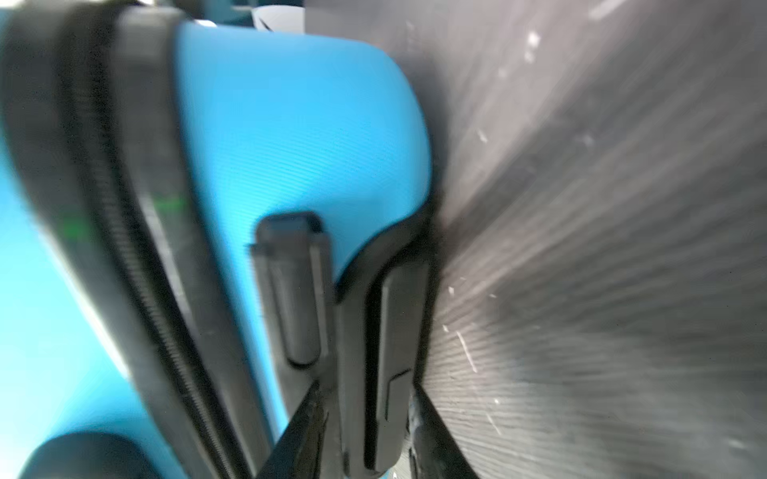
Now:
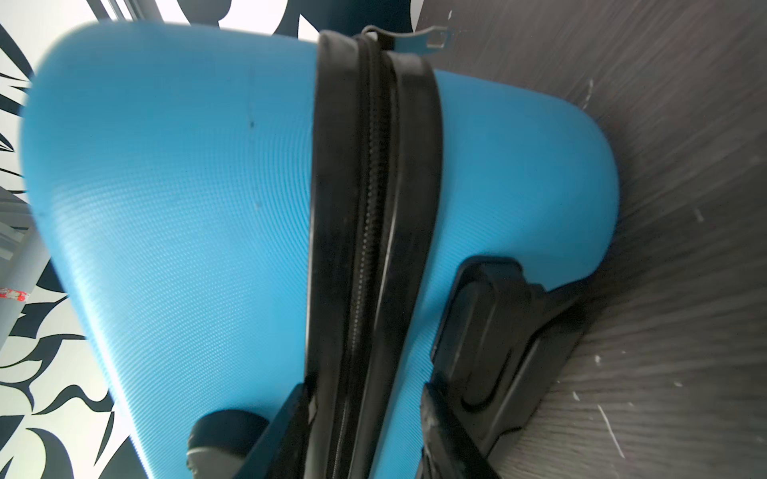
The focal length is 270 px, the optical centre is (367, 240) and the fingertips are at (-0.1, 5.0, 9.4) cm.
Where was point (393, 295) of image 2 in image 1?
[183, 268]
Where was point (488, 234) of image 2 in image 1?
[271, 190]
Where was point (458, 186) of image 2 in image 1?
[215, 145]
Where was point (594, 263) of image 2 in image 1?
[418, 199]
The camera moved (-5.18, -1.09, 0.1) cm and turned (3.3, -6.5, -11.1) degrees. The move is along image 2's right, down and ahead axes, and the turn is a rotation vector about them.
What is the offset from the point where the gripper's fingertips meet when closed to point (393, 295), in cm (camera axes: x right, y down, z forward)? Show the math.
Match in image 1: (183, 268)
Lens distortion: small
Without the rotation = (183, 268) rotated by (-3.3, 6.5, 11.1) degrees = (221, 250)
Parallax in x = 221 - 393 = -172 px
Pixels from centre = 221 - 367 = -146 px
Depth = (focal length * move right - pixels from centre * move ahead) / parallax = (270 * (-5.18) - (-146) * 0.1) / (-172) = (-1398.6 - (-14.6)) / (-172) = -1384 / (-172) = 8.0 cm
Right of the camera = (x - centre x) * depth / focal length = (393 - 367) * 8.0 / 270 = 0.8 cm
Down from the camera = (y - centre y) * depth / focal length = (295 - 240) * 8.0 / 270 = 1.6 cm
From the fingertips = (right, down, depth) - fingertips = (0.8, 1.6, 8.0) - (-0.1, 5.0, 9.4) = (0.9, -3.4, -1.4) cm
Between the fingers? no
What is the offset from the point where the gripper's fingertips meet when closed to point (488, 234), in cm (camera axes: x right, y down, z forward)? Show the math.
Match in image 1: (271, 190)
Lens distortion: small
Without the rotation = (271, 190) rotated by (-3.3, 6.5, 11.1) degrees = (314, 193)
Parallax in x = 314 - 488 = -174 px
Pixels from centre = 314 - 367 = -53 px
Depth = (focal length * move right - pixels from centre * move ahead) / parallax = (270 * (-5.18) - (-53) * 0.1) / (-174) = (-1398.6 - (-5.3)) / (-174) = -1393.3 / (-174) = 8.0 cm
Right of the camera = (x - centre x) * depth / focal length = (488 - 367) * 8.0 / 270 = 3.6 cm
Down from the camera = (y - centre y) * depth / focal length = (234 - 240) * 8.0 / 270 = -0.2 cm
From the fingertips = (right, down, depth) - fingertips = (3.6, -0.2, 8.0) - (-0.1, 5.0, 9.4) = (3.7, -5.2, -1.4) cm
Between the fingers? no
